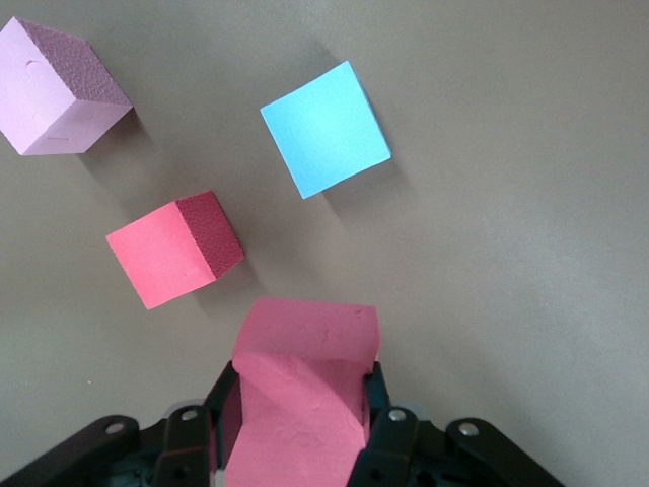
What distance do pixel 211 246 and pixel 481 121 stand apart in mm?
208

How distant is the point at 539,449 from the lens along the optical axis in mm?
332

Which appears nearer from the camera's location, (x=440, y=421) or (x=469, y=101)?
(x=469, y=101)

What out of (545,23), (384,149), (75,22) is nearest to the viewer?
(384,149)

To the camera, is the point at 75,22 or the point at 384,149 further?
the point at 75,22

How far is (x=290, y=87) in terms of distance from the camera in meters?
0.285

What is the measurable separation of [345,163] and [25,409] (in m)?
0.428

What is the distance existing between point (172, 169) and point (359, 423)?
0.253m

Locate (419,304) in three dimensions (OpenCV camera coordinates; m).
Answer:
(0.073, 0.046, 0.313)

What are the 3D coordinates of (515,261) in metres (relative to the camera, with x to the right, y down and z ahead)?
(0.141, 0.010, 0.293)

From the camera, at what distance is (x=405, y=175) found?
0.948 feet

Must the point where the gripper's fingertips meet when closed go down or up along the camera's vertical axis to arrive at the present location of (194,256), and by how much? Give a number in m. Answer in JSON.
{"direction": "up", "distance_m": 0.057}

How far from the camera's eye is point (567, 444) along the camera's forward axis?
32.7cm

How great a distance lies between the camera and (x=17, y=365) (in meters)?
0.392

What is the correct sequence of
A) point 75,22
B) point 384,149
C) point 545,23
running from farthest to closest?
point 75,22 → point 545,23 → point 384,149

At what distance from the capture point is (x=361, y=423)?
0.143 metres

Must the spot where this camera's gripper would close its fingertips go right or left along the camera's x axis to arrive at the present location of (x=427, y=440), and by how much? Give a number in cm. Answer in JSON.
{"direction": "right", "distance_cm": 3.9}

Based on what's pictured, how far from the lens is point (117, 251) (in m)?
0.272

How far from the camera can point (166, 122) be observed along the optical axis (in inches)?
12.00

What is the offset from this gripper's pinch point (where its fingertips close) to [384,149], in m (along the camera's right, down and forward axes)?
(0.043, -0.119, 0.063)

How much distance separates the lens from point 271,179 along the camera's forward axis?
0.304 meters

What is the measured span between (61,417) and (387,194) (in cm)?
40.0

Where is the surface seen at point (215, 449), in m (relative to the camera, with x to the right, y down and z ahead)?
(-0.034, 0.061, 0.118)

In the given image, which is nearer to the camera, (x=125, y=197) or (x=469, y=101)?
(x=469, y=101)

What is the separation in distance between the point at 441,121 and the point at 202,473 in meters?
0.259

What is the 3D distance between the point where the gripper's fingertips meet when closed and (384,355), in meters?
0.177

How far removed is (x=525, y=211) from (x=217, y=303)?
0.842 ft
